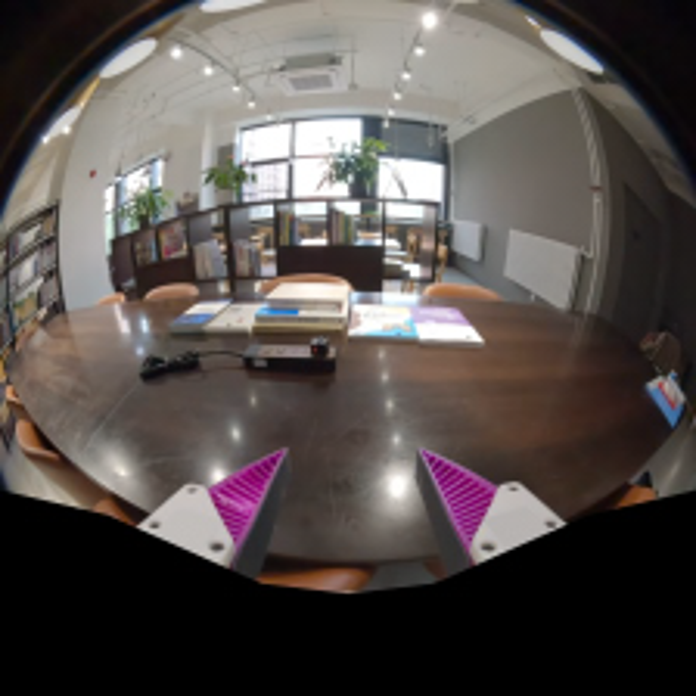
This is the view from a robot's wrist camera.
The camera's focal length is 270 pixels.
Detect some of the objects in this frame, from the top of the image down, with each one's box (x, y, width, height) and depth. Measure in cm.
1. green potted plant: [317, 137, 71, 62]; 165.2 cm
2. green potted plant: [205, 155, 53, 47]; 178.2 cm
3. white radiator: [451, 221, 34, 40]; 478.6 cm
4. white radiator: [503, 230, 78, 81]; 239.4 cm
5. orange chair: [143, 283, 56, 18]; 123.6 cm
6. orange chair: [423, 283, 80, 18]; 119.2 cm
7. stack of books: [255, 283, 96, 49]; 79.8 cm
8. blue and white book: [171, 298, 59, 34]; 81.4 cm
9. blue and white book: [255, 301, 93, 22]; 77.7 cm
10. blue and white book: [348, 304, 71, 38]; 83.0 cm
11. purple and white book: [410, 308, 75, 40]; 81.8 cm
12. black power strip: [242, 345, 94, 28]; 60.1 cm

